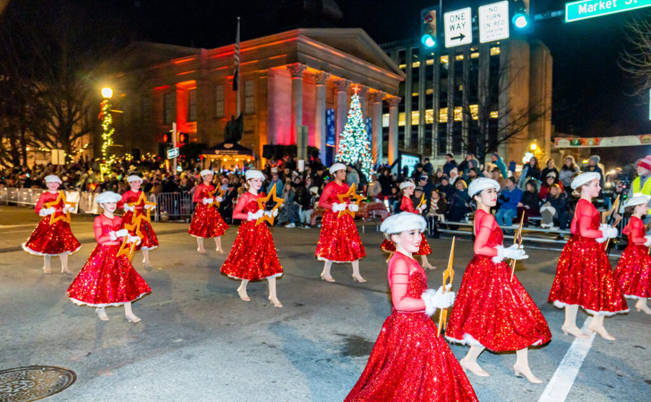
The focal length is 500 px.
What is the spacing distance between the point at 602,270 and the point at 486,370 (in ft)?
6.04

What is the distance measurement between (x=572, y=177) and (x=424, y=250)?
315 inches

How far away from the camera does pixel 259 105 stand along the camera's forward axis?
1604 inches

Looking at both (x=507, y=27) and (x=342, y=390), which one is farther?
(x=507, y=27)

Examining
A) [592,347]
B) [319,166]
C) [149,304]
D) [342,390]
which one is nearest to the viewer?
[342,390]

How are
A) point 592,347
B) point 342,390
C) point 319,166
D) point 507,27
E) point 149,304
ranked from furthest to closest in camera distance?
point 319,166, point 507,27, point 149,304, point 592,347, point 342,390

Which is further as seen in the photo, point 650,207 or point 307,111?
point 307,111

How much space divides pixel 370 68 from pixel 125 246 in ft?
144

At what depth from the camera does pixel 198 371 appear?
15.1 feet

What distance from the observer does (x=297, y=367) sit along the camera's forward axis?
15.6 ft

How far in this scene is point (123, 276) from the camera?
20.1 feet

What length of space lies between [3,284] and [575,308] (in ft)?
28.4

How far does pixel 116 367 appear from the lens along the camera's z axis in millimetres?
4727

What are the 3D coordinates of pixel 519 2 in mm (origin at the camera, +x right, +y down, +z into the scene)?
(4483, -4608, 11578)

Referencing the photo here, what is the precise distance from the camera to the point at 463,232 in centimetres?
1515

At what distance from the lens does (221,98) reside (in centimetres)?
4375

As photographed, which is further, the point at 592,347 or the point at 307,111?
the point at 307,111

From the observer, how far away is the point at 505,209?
14.7 m

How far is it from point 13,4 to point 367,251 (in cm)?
3068

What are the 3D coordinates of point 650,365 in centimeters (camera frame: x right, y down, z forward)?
(315, 160, 484)

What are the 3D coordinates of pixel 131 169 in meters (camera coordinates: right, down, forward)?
(-10.54, -1.70, 27.22)

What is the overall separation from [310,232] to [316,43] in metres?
27.3

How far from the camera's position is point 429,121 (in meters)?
79.9
